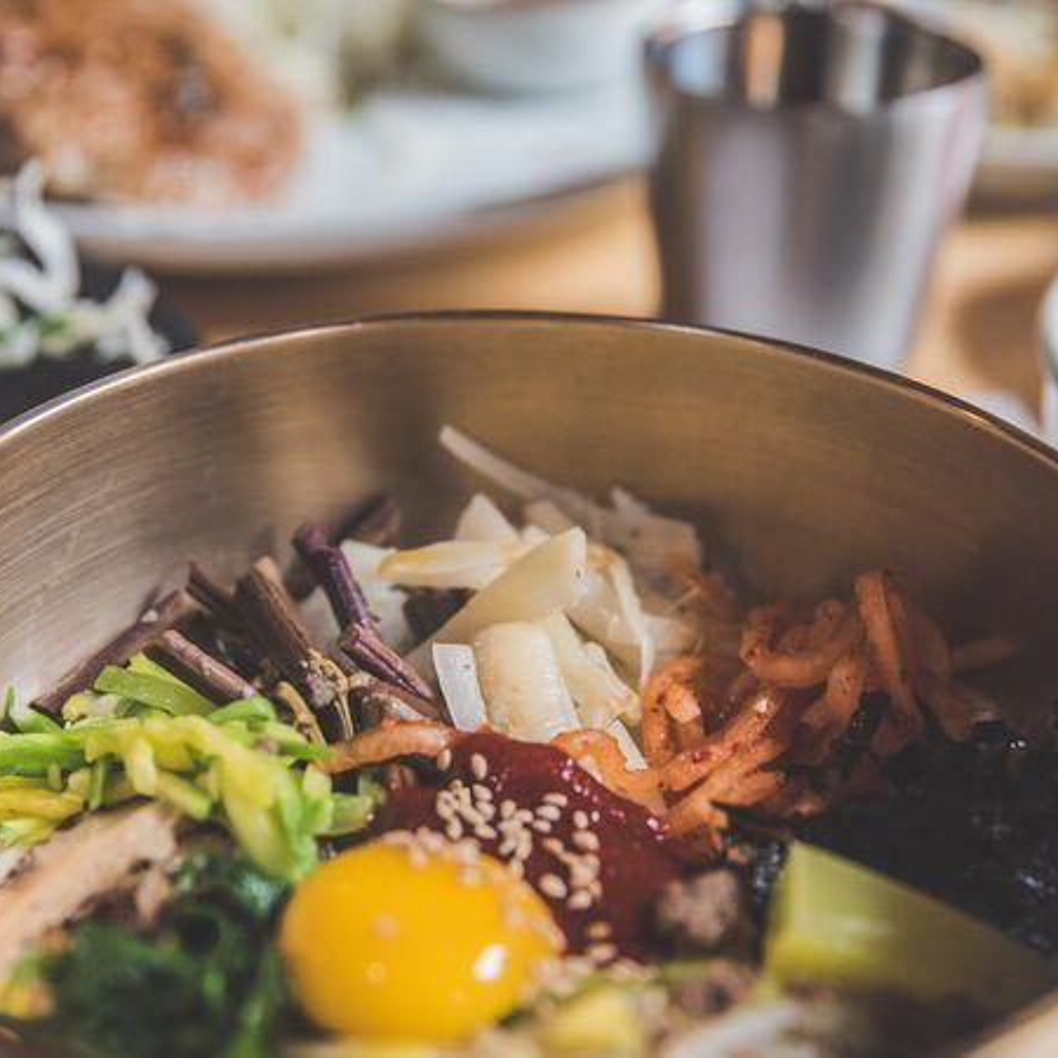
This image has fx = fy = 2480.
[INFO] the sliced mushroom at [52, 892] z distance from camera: 13 inches
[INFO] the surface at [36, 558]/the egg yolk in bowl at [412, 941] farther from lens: the surface at [36, 558]
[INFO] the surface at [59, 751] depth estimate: 14 inches
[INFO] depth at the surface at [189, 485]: 16 inches
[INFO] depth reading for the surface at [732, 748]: 15 inches
